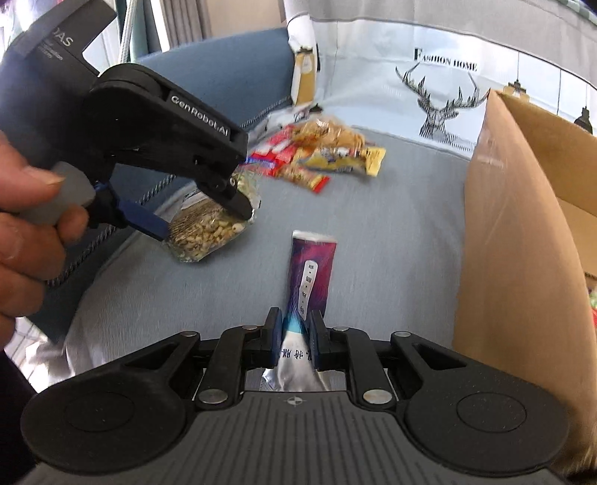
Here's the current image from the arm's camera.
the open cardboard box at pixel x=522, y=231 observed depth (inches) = 4.2
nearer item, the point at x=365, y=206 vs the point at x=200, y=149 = point at x=200, y=149
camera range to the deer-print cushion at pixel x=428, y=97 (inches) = 16.6
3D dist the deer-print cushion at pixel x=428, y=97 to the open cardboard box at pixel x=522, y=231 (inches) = 17.4
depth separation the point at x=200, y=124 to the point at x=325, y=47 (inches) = 14.3
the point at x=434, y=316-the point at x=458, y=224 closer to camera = point at x=434, y=316
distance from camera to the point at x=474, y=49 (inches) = 13.5
